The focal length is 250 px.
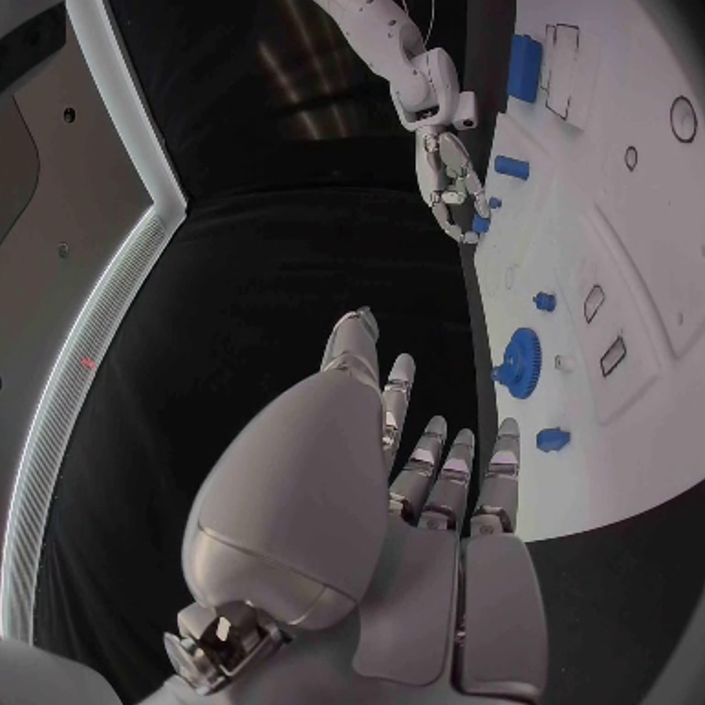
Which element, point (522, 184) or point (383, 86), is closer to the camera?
point (522, 184)

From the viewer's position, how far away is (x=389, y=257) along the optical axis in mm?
843

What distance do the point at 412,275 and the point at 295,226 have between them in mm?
538

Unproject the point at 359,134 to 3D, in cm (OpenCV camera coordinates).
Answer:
(4.8, -75.7, 94.3)

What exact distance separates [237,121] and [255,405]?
1.11 metres

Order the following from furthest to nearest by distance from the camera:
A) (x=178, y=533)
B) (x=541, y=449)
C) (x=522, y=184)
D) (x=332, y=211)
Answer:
(x=332, y=211) > (x=178, y=533) > (x=522, y=184) > (x=541, y=449)

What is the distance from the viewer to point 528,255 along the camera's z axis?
0.22m

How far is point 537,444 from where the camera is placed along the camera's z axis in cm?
15.6

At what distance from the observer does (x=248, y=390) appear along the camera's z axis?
661 millimetres

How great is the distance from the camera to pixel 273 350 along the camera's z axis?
2.347 feet

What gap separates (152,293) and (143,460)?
706 mm

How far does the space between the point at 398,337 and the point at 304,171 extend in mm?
889

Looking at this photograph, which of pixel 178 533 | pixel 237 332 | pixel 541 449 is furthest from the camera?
pixel 237 332

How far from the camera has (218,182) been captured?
1.22 metres

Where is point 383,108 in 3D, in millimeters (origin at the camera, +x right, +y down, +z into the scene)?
(145, -788, 842)

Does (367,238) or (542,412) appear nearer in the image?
(542,412)

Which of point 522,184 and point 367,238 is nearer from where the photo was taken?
point 522,184

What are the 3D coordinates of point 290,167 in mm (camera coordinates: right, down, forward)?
(-297, -748, 1110)

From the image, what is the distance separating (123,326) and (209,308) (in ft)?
1.84

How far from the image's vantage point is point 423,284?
0.76 metres

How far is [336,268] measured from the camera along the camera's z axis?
84.6 cm

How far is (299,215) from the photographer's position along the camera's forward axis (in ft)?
3.42

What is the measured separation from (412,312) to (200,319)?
74.5 cm
